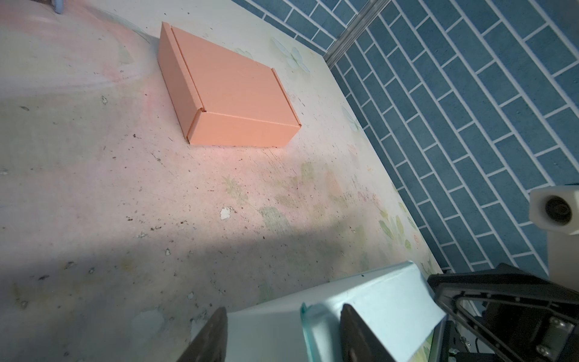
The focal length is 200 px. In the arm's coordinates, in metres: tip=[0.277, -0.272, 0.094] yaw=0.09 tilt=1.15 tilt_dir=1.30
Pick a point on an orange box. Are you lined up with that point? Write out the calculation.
Orange box: pixel (232, 104)
Going straight down, the gripper lands at: (279, 315)
Error right in the image ≈ -0.023 m
Error up in the image ≈ 0.184 m
Image right, in the arm's axes = (cos(yaw), sin(yaw)) = (cos(0.09), sin(0.09)) = (0.996, 0.090)
Image up, in the arm's axes = (-sin(yaw), cos(yaw)) = (-0.090, 0.996)
Move = error right × image right + error up × image up = -0.023 × (0.996, 0.090) + 0.184 × (-0.090, 0.996) = (-0.039, 0.181) m
Target = tip + move = (0.277, -0.272) + (-0.039, 0.181) = (0.238, -0.091) m
Length of the move = √((-0.039)² + 0.181²) = 0.185 m
Lined up (within 0.02 m)? 0.185 ≥ 0.02, so no
